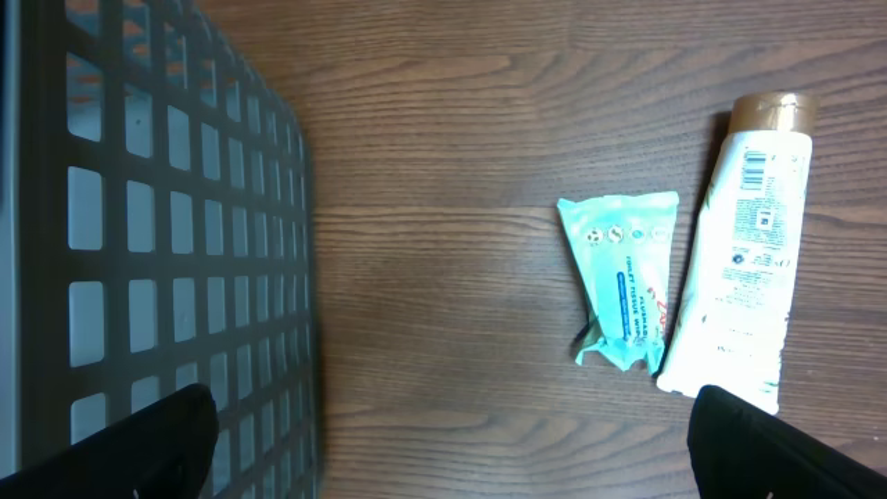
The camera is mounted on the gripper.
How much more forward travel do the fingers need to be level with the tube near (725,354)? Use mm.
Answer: about 173 millimeters
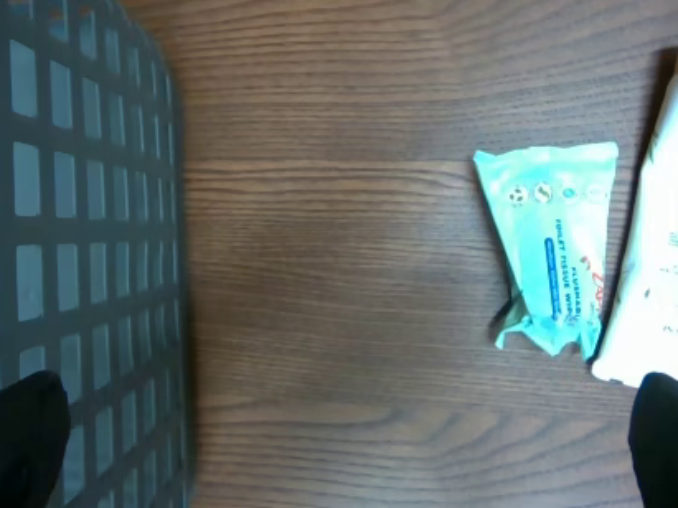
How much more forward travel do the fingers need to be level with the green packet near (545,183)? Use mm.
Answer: about 220 millimeters
